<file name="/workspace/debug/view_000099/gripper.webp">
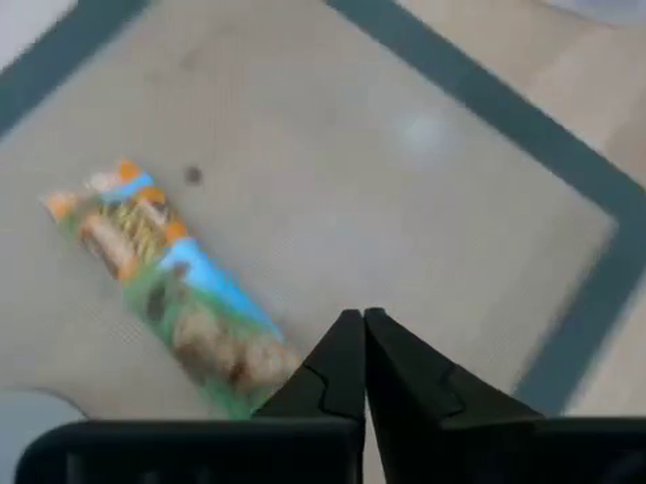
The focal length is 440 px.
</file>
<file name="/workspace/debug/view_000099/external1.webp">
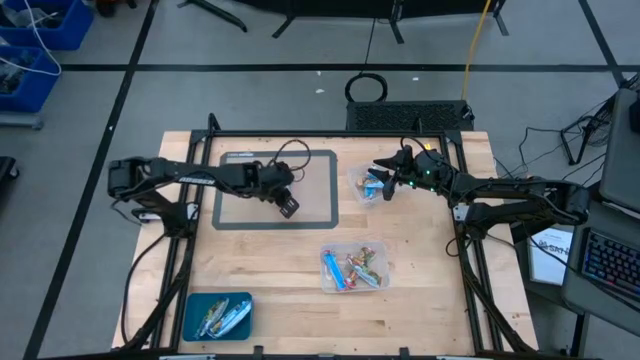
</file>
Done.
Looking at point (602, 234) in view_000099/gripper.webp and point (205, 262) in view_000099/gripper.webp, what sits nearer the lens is point (205, 262) in view_000099/gripper.webp.
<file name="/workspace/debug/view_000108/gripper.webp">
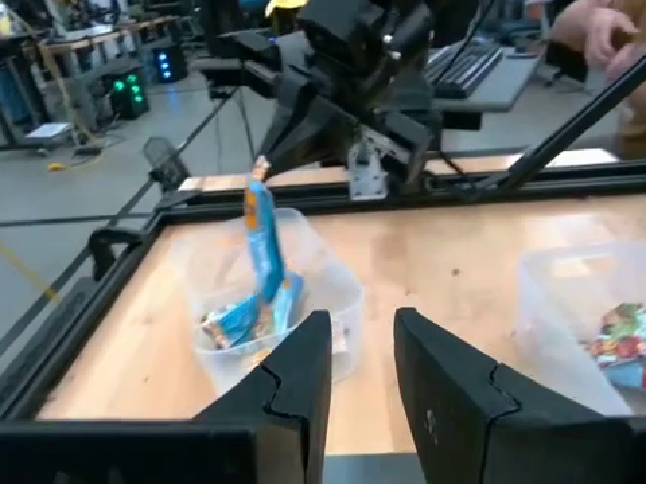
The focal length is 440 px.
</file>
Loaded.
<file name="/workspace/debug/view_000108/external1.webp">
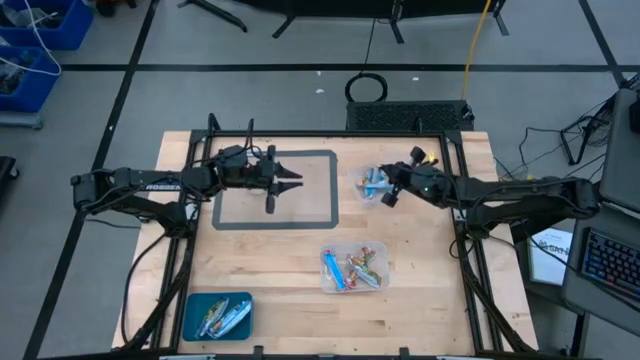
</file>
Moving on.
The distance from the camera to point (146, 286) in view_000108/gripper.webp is 51.7 centimeters.
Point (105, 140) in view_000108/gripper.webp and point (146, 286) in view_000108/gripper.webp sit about 402.6 centimeters from each other.
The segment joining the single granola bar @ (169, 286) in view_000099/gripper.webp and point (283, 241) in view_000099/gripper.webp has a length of 5.3 centimeters.
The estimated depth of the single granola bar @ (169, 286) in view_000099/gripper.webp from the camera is 16.6 centimeters.
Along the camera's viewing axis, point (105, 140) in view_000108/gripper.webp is 398.2 centimeters out.
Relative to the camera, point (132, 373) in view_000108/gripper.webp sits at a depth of 40.2 centimeters.
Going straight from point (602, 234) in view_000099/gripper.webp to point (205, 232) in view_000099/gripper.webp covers 18.9 centimeters.
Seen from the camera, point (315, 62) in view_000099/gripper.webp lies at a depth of 21.8 centimeters.
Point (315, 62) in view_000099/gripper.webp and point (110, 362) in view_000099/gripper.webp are 16.7 centimeters apart.
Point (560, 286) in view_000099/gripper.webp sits 20.3 centimeters from the camera.
